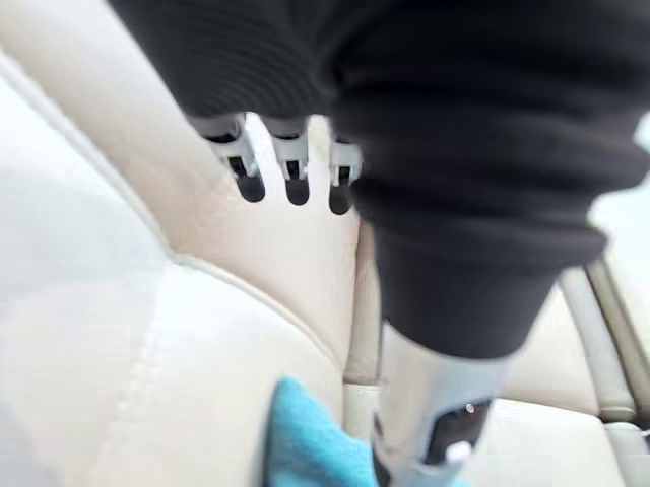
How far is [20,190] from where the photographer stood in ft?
0.33

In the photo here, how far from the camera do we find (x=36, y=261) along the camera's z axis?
9.9 centimetres

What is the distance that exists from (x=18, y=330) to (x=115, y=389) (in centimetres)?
3.5

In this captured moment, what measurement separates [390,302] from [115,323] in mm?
107

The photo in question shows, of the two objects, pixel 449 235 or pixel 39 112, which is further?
pixel 39 112

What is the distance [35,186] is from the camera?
0.10m

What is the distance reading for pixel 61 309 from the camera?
0.10 m

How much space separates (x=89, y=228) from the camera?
11.6 centimetres

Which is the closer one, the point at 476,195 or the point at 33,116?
the point at 476,195

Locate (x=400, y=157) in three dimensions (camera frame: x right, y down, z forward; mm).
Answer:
(11, -16, 50)

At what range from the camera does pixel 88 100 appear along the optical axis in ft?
0.40

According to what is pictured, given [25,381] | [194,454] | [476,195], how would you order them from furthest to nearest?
[194,454]
[25,381]
[476,195]

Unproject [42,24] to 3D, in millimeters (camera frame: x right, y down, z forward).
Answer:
(-105, -82, 107)

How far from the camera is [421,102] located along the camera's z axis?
0.04 meters

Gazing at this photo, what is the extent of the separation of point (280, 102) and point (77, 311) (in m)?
0.10

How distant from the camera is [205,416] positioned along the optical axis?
5.24 inches

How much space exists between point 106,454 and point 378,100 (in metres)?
0.13
